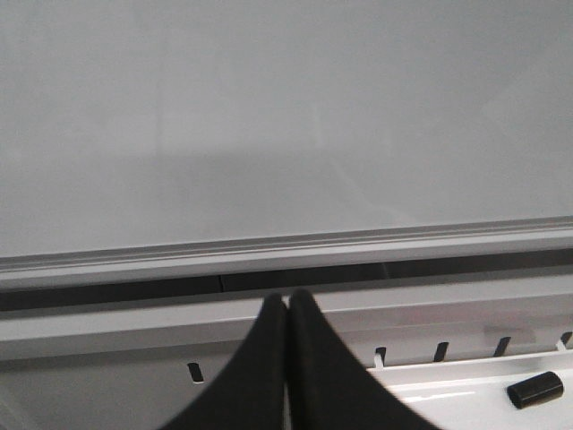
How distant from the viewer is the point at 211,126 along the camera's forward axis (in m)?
0.220

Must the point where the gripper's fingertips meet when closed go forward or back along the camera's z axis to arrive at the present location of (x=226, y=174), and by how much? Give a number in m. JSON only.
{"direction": "forward", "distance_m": 0.117}

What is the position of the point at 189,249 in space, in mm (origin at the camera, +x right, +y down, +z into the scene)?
(-53, 23, 231)

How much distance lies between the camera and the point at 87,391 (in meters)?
0.297

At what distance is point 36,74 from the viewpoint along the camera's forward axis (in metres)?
0.197

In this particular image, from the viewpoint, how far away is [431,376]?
29.6 cm

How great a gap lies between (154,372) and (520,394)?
238 millimetres

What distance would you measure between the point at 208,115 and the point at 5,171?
102 mm

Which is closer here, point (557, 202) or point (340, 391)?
point (340, 391)

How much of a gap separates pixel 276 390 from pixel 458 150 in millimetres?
217

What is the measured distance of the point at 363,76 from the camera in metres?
0.221

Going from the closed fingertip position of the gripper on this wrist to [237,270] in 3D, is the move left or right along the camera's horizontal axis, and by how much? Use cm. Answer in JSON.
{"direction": "left", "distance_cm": 2.9}

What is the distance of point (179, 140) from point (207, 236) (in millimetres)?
59

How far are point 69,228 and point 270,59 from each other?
5.36 inches

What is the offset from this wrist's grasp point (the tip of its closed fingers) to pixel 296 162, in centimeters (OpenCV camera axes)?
(0.3, -5.5, 11.9)

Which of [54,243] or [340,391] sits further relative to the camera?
[54,243]

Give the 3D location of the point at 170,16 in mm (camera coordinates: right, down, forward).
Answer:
(-52, -83, 194)

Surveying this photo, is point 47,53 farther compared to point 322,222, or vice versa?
point 322,222

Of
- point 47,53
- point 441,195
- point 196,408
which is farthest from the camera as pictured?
point 441,195

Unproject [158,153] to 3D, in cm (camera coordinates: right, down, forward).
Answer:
(-6.6, -2.6, 22.2)

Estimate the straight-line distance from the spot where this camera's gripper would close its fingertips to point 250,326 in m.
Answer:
0.149

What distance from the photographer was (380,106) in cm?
23.2

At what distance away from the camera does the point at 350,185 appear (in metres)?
0.252

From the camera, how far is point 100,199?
23.0 cm

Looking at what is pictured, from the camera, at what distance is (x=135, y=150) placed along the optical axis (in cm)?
21.9

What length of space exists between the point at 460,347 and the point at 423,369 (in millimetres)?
31

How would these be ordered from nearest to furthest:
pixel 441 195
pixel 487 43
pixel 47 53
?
pixel 47 53 → pixel 487 43 → pixel 441 195
